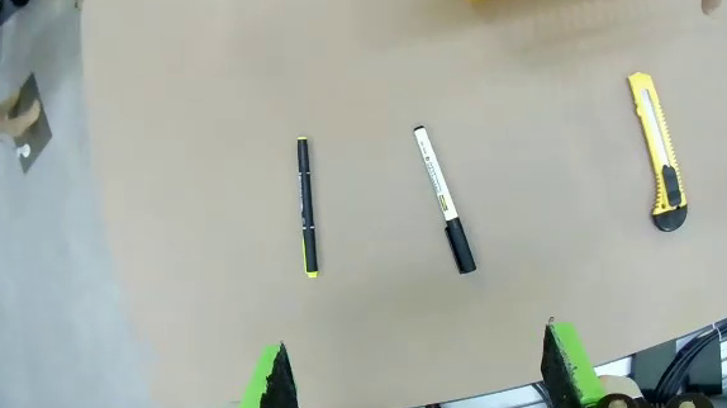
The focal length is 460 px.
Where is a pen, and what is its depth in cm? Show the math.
Position in the image: (456, 237)
Endpoints: (419, 126), (468, 271)
Size in pixels = sqrt((468 - 419)^2 + (271 - 126)^2) = 153 px
Actual size ≈ 13.7 cm
Distance from the camera = focal length * actual size / size in pixels = 460 * 13.7 / 153 = 41.2 cm
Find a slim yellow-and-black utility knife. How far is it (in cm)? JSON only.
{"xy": [670, 209], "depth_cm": 36.0}
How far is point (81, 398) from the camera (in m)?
1.642
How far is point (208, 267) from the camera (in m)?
0.462
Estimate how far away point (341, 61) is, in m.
0.424
